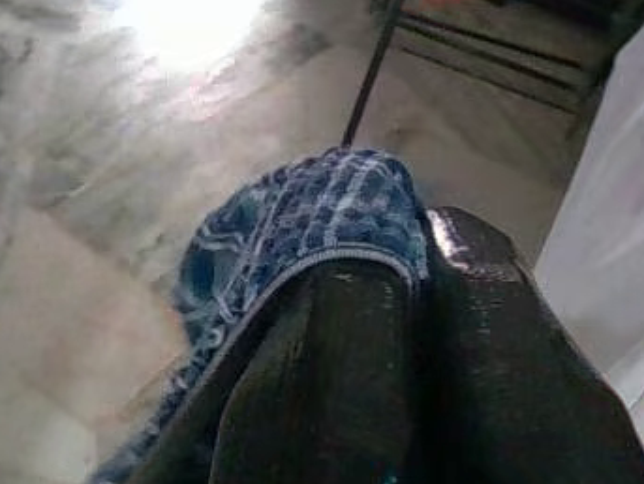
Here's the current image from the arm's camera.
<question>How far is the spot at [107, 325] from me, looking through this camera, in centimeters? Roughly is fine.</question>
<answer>101cm or so.</answer>
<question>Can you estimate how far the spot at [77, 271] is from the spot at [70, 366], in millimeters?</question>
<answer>Around 151mm.</answer>
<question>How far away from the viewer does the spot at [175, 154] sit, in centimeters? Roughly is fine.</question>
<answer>127cm or so.</answer>
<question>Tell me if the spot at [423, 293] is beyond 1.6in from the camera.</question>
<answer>Yes.</answer>
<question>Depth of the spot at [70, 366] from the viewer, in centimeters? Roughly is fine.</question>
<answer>It's roughly 95cm from the lens.</answer>
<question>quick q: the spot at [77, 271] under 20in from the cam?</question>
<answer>No.</answer>
